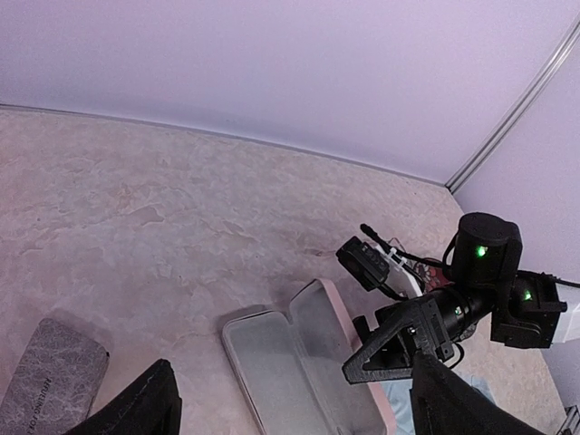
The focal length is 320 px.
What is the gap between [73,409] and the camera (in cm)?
17.1

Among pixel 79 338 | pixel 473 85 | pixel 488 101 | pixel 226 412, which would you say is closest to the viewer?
pixel 79 338

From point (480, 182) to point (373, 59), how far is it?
54.4cm

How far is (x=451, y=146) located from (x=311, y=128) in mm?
416

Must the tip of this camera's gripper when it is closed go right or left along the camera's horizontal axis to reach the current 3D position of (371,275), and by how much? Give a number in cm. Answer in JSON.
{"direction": "right", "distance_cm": 7.6}

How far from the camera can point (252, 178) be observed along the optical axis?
0.493 meters

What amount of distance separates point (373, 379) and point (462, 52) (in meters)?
0.634

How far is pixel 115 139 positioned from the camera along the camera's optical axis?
1.376 ft

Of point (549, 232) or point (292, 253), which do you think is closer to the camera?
point (292, 253)

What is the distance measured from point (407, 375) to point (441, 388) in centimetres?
19.1

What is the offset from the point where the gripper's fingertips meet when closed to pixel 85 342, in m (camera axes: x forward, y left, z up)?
(0.117, 0.169, -0.051)

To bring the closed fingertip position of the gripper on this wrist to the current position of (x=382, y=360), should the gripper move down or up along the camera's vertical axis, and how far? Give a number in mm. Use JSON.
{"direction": "down", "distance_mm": 67}

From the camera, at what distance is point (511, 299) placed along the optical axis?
26.8 cm

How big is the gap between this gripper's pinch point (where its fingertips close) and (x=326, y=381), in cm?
23.8

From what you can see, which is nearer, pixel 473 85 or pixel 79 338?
pixel 79 338

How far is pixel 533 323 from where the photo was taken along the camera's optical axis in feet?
0.815

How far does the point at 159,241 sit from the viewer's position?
13.71 inches

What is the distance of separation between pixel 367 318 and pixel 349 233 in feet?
0.494

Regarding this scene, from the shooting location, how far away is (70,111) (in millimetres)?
433

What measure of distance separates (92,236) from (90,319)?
0.322 ft

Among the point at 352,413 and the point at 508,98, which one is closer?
the point at 352,413

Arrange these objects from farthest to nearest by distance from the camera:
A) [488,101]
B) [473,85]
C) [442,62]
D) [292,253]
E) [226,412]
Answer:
[488,101] → [473,85] → [442,62] → [292,253] → [226,412]

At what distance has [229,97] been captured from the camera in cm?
51.5

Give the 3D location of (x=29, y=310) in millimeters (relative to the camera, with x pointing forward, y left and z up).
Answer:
(225, 249, -88)

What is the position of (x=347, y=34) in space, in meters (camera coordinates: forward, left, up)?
(0.469, -0.095, 0.305)

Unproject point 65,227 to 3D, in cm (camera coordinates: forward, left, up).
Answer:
(30.0, 25.4, -1.0)

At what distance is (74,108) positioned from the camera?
0.432 meters
